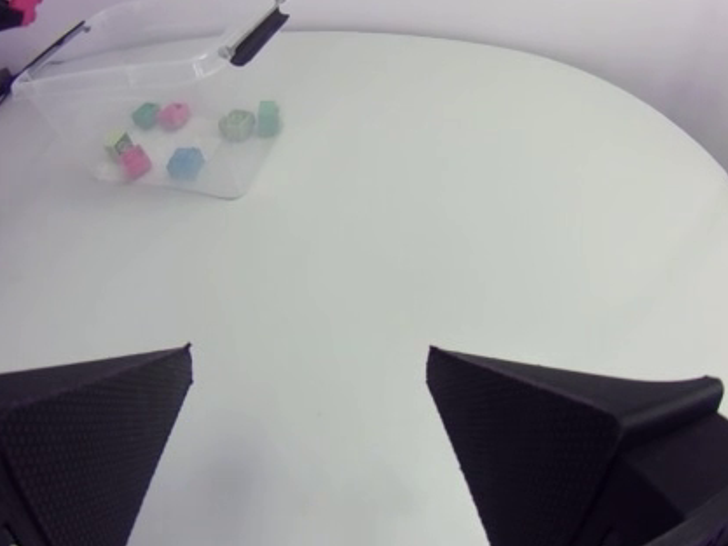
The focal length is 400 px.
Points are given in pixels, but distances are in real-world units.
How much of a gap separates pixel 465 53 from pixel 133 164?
515mm

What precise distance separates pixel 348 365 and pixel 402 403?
0.05 metres

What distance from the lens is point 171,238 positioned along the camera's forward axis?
0.37 m

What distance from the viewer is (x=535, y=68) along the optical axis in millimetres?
535

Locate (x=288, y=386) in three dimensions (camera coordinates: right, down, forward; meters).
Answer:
(-0.056, 0.088, 0.293)

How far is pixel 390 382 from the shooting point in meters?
0.29

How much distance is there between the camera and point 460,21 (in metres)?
0.56

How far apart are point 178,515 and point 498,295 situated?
315 millimetres

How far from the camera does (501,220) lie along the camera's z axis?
0.38m

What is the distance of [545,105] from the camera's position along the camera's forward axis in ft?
1.58

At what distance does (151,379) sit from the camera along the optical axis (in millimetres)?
77

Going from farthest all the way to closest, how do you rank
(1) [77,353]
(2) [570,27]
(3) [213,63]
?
(2) [570,27]
(1) [77,353]
(3) [213,63]

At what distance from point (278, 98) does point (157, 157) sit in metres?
0.20

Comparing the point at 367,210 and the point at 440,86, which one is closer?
the point at 367,210

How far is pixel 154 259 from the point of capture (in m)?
0.35

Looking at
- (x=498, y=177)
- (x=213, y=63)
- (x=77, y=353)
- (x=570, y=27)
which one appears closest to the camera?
(x=213, y=63)

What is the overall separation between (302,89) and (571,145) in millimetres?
366

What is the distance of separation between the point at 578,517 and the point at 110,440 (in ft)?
0.27

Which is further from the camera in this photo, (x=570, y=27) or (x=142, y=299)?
(x=570, y=27)

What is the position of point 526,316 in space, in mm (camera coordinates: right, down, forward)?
(140, 38, 321)

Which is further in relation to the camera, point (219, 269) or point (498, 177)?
point (498, 177)

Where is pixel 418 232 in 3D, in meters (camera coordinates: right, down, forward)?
(0.051, -0.037, 0.367)

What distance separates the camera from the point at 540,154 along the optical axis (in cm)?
42.6
